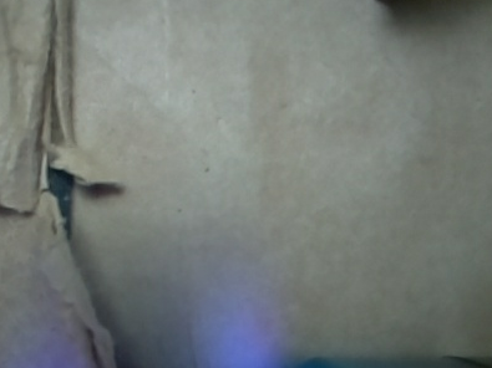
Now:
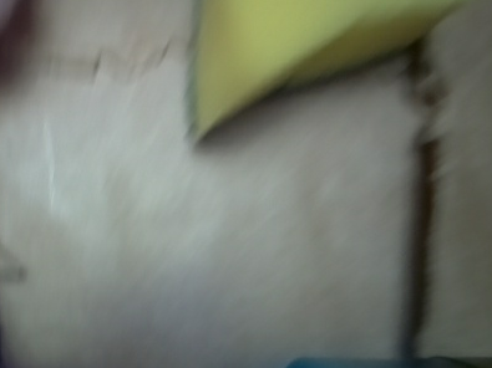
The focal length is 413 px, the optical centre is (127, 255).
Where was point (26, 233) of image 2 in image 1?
[120, 136]
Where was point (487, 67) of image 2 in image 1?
out of view
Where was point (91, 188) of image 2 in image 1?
[224, 73]
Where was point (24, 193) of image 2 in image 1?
[119, 72]
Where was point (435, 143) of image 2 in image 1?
out of view
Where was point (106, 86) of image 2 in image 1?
out of view
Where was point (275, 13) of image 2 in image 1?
out of view
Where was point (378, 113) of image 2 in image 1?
out of view
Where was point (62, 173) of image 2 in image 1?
[181, 46]
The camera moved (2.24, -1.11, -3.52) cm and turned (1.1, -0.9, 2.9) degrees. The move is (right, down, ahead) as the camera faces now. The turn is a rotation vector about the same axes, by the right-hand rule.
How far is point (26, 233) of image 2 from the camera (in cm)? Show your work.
In image 1: (120, 136)
Lens distortion: small
With the camera's turn undone = (120, 136) rotated by (-1.1, 0.9, -2.9) degrees = (121, 145)
Parallax in x = 121 − 26 = 95 px
Pixels from centre = 121 − 127 = -6 px
Depth = (focal length × move right − pixels from centre × move ahead) ÷ parallax = (413 × 2.24 − (-6) × (-3.52)) ÷ 95 = (925.12 − 21.12) ÷ 95 = 904 ÷ 95 = 9.5 cm
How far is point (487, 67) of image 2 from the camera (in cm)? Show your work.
In image 1: out of view, so can't triangulate
Estimated depth ≈ 10.0 cm
